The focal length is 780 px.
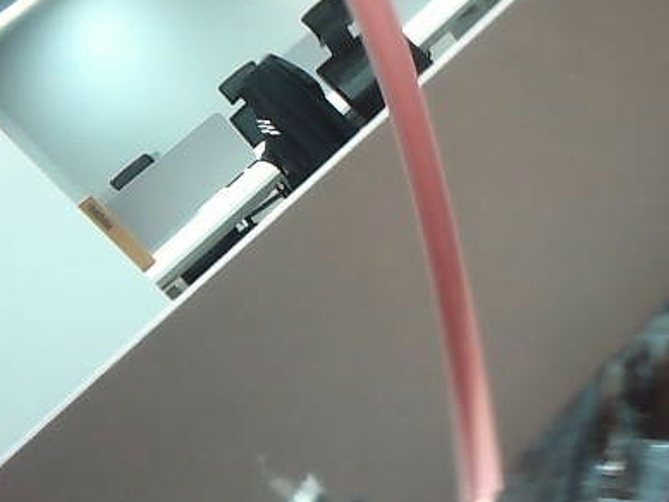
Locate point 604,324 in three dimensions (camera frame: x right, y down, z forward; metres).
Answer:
(0.219, 0.060, 0.622)

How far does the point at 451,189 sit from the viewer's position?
57.5 cm

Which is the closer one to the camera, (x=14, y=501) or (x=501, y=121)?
(x=14, y=501)

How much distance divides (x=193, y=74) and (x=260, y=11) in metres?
0.65

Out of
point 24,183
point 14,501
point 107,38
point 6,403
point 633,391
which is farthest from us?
point 107,38

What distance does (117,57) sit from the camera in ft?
17.46

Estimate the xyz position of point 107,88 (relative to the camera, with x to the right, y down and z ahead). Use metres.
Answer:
(-1.499, -1.085, 5.328)

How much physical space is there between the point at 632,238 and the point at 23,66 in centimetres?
522.3

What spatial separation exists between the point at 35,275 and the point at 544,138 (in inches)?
67.49

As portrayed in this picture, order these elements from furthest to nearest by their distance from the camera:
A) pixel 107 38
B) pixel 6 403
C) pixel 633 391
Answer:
pixel 107 38 → pixel 6 403 → pixel 633 391

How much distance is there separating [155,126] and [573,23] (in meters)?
5.08

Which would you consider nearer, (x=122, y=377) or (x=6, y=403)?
(x=122, y=377)

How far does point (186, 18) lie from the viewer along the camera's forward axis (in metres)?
5.40

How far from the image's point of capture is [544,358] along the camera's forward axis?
60.8 cm

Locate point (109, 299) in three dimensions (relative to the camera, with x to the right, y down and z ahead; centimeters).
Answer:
(-59.3, 12.8, 215.5)

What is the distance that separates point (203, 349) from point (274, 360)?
0.05 meters

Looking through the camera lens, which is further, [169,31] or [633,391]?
[169,31]

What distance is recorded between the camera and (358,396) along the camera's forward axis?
0.57m

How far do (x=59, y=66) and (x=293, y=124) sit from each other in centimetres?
284.9

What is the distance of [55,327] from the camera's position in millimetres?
2002

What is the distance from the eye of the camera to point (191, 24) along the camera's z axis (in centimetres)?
541.4

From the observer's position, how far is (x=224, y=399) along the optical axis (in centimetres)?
54.2

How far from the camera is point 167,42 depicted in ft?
17.69
